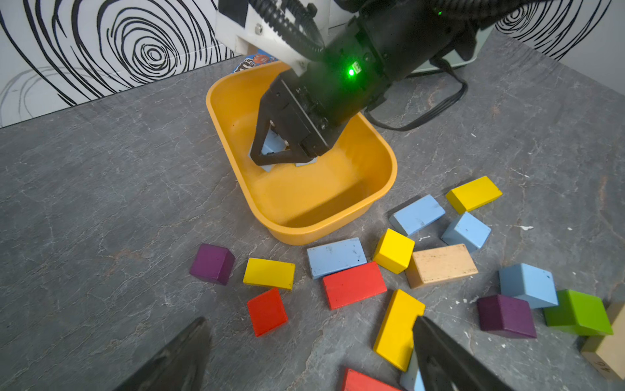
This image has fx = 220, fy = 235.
> If someone slid the yellow brick seen at (476, 193) farther out on the gripper's same side, would it move left or right as seen by the camera?
right
> Would turning the camera right swing it away from or toward the yellow brick seen at (476, 193)?
toward
